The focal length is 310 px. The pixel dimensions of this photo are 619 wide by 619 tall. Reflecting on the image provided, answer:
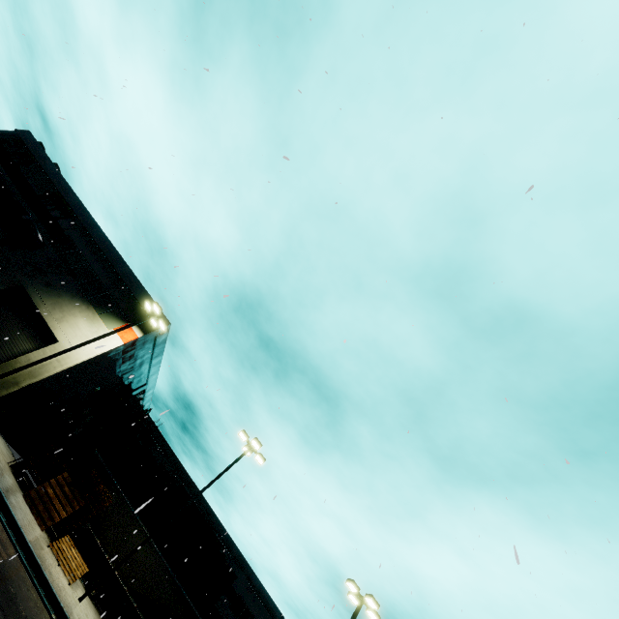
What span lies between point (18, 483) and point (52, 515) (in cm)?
273

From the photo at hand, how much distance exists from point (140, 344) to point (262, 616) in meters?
33.2

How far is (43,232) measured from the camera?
76.4ft

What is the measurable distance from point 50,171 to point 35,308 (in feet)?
44.8

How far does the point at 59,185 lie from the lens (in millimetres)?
26125

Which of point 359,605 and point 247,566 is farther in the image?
point 247,566

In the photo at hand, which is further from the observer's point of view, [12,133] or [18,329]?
[12,133]

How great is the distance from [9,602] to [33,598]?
2590 mm

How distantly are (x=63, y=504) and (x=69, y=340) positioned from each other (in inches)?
383

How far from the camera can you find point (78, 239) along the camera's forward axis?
24469 millimetres

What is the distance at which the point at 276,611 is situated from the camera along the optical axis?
112 ft

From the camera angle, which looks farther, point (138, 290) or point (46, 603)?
point (138, 290)

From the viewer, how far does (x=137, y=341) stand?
2258cm

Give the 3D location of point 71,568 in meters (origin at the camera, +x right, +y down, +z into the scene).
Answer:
(-10.51, 11.40, 13.64)

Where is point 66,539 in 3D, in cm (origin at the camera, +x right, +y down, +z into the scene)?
(-1151, 1087, 1464)

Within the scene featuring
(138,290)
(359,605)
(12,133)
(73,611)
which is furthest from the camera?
(12,133)

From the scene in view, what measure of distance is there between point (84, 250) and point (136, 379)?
1212 centimetres

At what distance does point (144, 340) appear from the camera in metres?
23.6

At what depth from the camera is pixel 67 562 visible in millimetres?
13664

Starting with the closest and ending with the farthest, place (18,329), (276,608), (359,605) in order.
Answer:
(359,605), (18,329), (276,608)

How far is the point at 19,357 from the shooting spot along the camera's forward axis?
60.7 ft

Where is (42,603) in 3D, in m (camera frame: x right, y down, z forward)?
(-8.32, 9.13, 9.62)

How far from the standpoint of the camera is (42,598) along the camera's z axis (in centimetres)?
970
